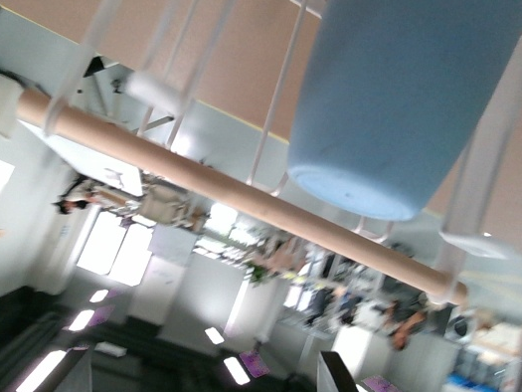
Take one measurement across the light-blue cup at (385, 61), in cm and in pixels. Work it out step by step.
Actual size ≈ 7.2 cm
Edge pixels: (319, 30), (484, 108)
Size in the image = √((484 - 319)² + (108 - 30)²) = 183 px
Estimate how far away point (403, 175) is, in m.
0.14
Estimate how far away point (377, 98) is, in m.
0.14
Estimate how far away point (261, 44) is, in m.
0.36
